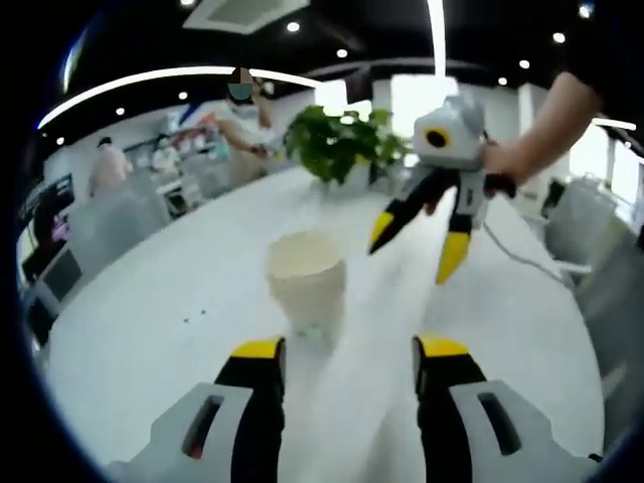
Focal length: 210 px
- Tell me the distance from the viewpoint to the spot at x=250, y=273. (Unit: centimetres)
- 35.1 centimetres, roughly.
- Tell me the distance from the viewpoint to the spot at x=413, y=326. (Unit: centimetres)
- 23.9 centimetres, roughly.
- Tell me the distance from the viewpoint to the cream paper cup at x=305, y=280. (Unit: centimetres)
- 15.8 centimetres, roughly.
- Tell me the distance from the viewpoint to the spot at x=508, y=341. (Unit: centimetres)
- 18.9 centimetres, roughly.
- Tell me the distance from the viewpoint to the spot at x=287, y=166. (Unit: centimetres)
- 126.5 centimetres, roughly.
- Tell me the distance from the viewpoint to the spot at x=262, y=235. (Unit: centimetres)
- 47.3 centimetres, roughly.
